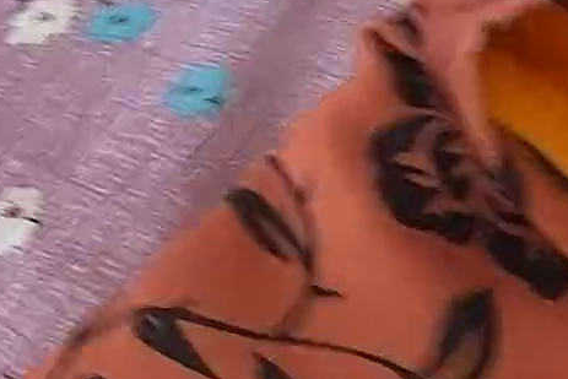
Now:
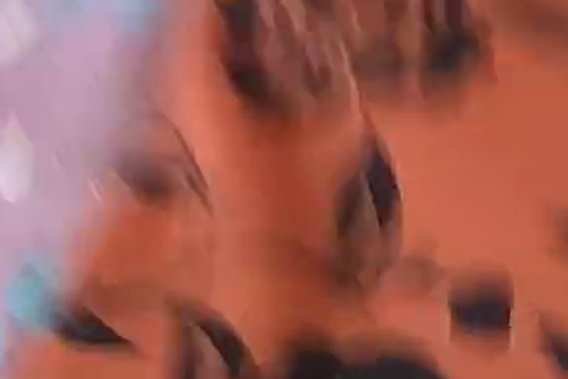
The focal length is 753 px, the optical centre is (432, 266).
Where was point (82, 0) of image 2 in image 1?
[140, 28]
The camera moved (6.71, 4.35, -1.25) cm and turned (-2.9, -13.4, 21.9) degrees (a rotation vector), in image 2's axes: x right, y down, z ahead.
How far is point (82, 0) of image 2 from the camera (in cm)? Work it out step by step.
In image 1: (140, 28)
Lens distortion: too large to triangulate
Depth by eye: about 25.3 cm
